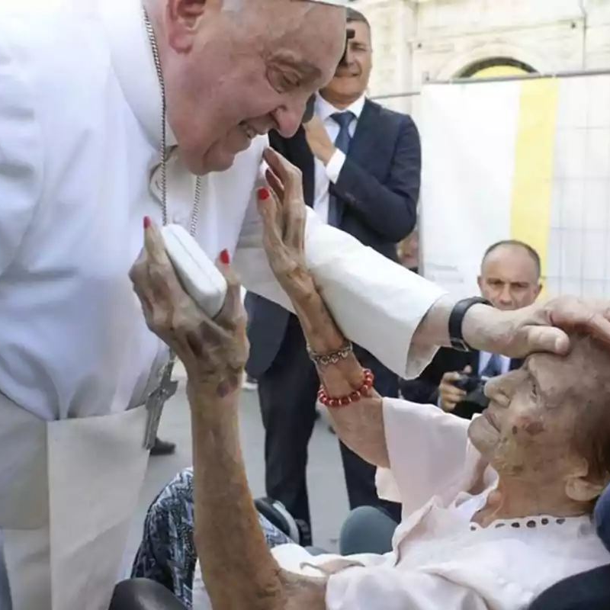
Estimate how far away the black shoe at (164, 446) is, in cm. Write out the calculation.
Opposite edges: (150, 447), (176, 447)
True span across the view ~ 12.4 cm
Span in the image = 176 - 150 = 26 px
Focal length ~ 920 px
Depth = focal length * true span / span in the image = 920 * 12.4 / 26 = 438.8 cm
